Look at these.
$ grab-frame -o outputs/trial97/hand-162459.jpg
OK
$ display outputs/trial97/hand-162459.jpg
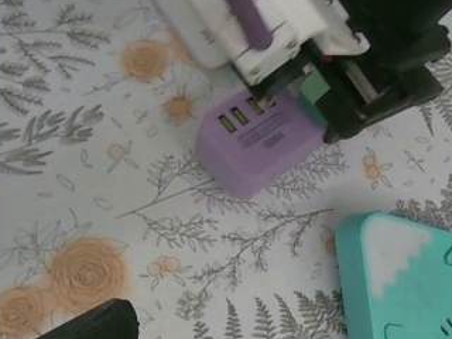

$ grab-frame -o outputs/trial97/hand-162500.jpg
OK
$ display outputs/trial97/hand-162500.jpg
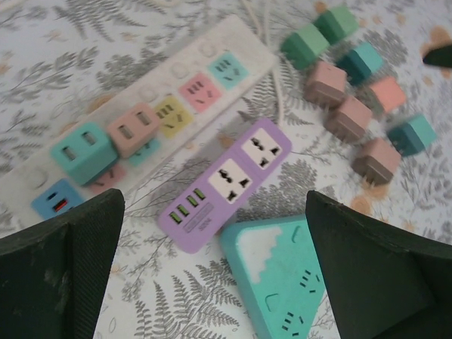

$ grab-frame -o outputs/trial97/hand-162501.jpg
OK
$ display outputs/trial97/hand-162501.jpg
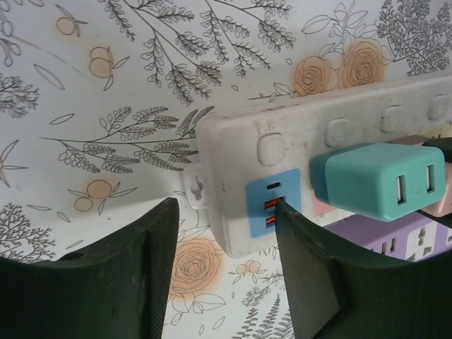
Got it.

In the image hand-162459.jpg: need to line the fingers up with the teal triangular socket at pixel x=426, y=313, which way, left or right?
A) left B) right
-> B
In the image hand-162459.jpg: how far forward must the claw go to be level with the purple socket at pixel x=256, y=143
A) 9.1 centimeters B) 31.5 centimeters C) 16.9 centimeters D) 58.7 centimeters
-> C
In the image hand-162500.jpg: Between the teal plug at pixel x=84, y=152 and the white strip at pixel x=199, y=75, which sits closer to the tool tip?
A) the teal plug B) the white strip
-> A
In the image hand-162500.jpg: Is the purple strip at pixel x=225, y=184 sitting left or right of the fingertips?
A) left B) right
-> B
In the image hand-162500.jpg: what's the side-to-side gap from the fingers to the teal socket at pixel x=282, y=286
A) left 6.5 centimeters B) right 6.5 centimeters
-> B
